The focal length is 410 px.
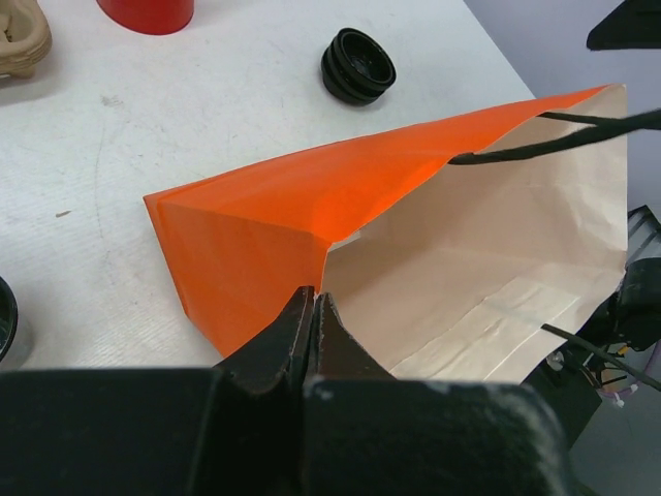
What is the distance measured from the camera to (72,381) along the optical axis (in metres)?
0.033

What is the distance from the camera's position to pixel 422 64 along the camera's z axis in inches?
23.87

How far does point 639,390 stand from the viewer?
1.810 ft

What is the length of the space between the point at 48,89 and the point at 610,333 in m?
0.649

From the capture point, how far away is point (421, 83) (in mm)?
591

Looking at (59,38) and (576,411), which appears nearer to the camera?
(59,38)

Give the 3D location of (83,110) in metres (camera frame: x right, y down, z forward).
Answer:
(-0.240, -0.140, 0.393)

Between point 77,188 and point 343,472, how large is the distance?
16.39 inches

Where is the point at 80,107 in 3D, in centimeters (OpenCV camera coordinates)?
(-24.3, -14.1, 39.2)

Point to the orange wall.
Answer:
(300,207)

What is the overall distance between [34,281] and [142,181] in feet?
0.417

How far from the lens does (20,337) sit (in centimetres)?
31.0

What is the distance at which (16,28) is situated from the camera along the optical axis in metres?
0.356

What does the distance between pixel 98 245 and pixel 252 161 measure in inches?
6.90

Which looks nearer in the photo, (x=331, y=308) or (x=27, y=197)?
(x=331, y=308)

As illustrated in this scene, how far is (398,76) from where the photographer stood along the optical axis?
57.6 cm

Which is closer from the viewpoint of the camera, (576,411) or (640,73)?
(576,411)

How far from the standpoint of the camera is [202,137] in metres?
0.432
